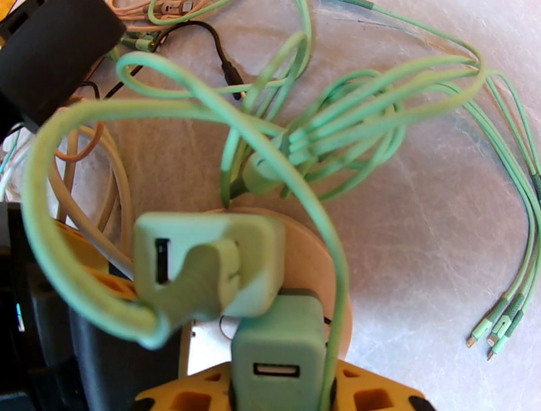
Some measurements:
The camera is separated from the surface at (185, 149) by 5.6 inches.
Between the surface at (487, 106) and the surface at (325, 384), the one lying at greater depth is the surface at (487, 106).
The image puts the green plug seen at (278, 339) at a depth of 2.6 inches.
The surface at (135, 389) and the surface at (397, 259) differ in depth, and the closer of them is the surface at (135, 389).
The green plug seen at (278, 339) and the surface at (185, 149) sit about 4.5 inches from each other.
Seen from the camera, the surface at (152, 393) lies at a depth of 2.4 inches.
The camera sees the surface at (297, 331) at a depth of 2.7 inches.
